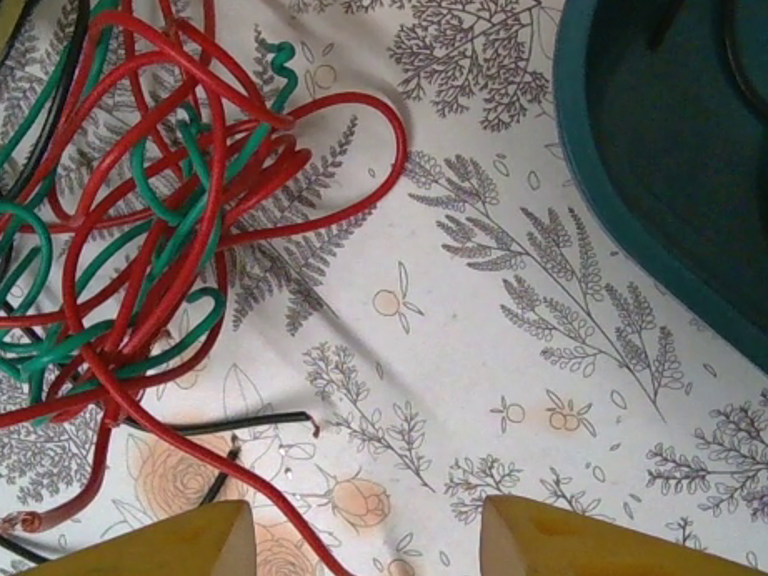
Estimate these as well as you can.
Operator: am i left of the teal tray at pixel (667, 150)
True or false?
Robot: True
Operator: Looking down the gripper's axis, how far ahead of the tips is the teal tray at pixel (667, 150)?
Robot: Around 4.3 in
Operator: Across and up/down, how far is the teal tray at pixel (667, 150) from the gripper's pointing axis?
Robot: 3.4 in right, 1.1 in up
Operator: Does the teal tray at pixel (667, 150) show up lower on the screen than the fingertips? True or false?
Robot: False
